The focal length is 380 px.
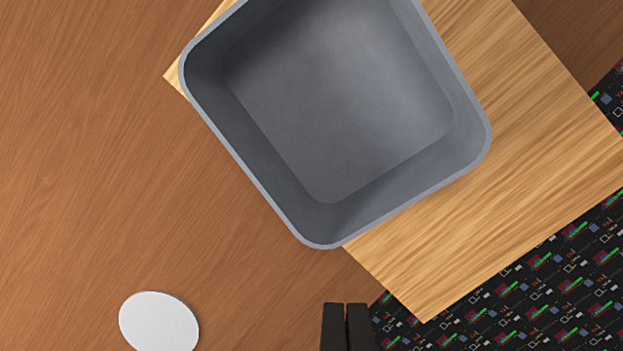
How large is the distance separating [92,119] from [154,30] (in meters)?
0.11

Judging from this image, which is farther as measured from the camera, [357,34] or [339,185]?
[339,185]

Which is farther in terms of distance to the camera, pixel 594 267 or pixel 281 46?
pixel 594 267

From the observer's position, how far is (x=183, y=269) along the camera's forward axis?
0.43 m

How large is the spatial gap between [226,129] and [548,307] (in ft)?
5.16

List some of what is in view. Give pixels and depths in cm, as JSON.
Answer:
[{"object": "coaster", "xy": [159, 322], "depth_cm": 45.3}, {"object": "bin", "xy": [335, 108], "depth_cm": 35.4}]

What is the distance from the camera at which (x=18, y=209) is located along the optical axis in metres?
0.42

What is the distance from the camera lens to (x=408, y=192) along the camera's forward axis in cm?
29.8

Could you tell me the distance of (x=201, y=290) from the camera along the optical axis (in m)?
0.44

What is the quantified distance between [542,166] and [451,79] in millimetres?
154

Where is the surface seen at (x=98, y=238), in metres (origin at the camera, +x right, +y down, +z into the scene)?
(-0.240, 0.071, 0.428)

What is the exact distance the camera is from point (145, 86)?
36.8 cm

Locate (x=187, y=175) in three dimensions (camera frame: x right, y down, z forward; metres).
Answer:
(-0.129, -0.001, 0.393)

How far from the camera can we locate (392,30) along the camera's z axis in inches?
12.94

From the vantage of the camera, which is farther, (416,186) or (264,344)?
(264,344)

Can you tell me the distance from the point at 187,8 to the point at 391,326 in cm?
145.7

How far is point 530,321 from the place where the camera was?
145.0 centimetres

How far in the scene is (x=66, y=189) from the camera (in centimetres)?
41.2
